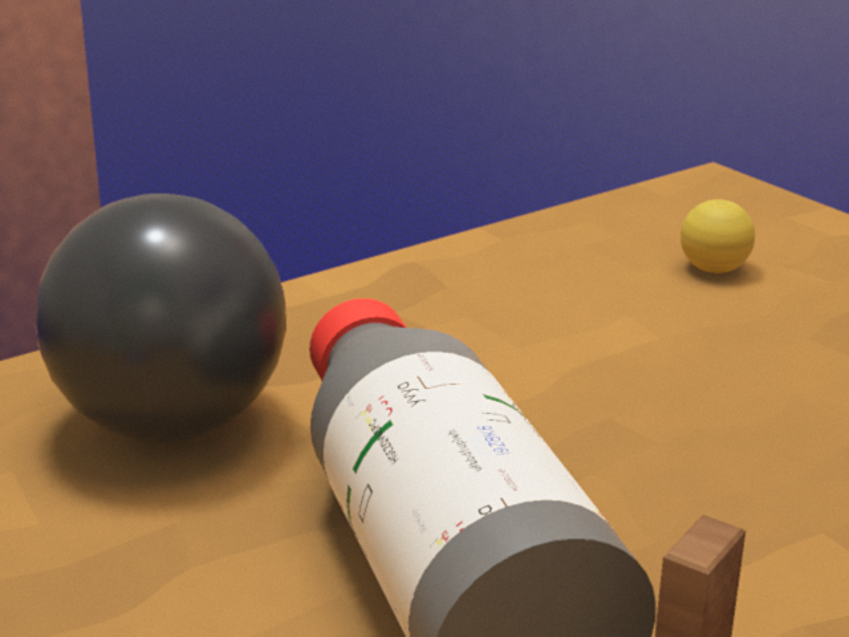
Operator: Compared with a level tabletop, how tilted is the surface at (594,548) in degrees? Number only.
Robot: 89
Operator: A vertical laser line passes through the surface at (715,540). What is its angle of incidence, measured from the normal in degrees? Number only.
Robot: 0
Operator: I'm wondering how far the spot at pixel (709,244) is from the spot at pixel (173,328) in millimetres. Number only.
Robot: 226
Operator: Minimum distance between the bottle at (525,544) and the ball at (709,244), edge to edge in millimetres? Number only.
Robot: 148
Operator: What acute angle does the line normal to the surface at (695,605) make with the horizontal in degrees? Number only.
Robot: 0
